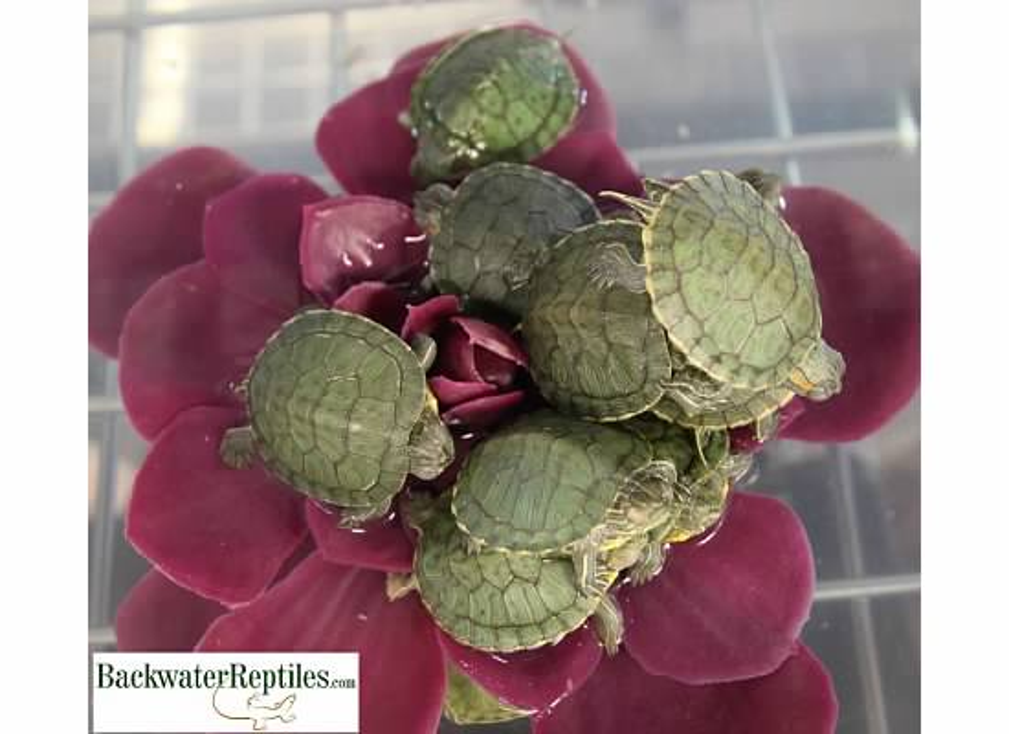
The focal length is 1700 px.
(1) Longest side of the turtle shell near (731, 281) — how long? Measure in millimetres. Roughly is fine. Answer in JSON.
Solution: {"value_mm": 32}
